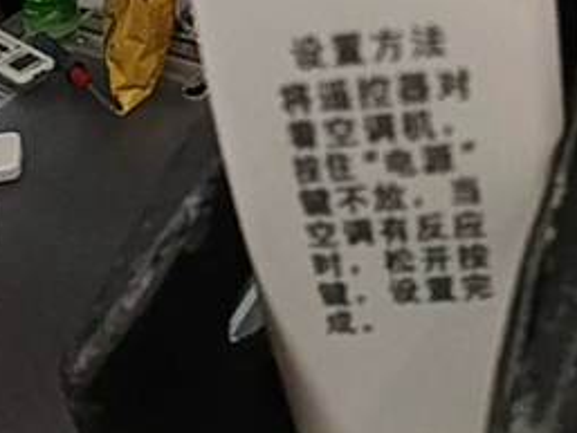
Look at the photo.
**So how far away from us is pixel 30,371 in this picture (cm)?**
50.9 cm

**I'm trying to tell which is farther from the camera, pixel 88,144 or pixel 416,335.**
Pixel 88,144

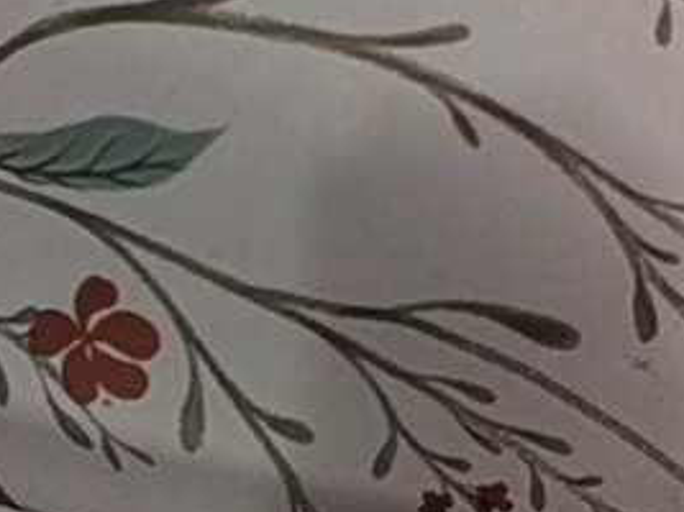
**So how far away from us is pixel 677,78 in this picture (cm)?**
8.3 cm

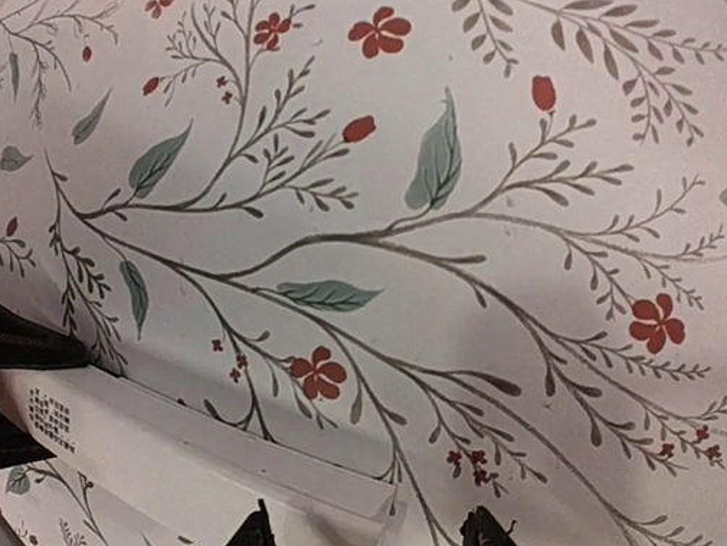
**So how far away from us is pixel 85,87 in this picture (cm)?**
16.8 cm

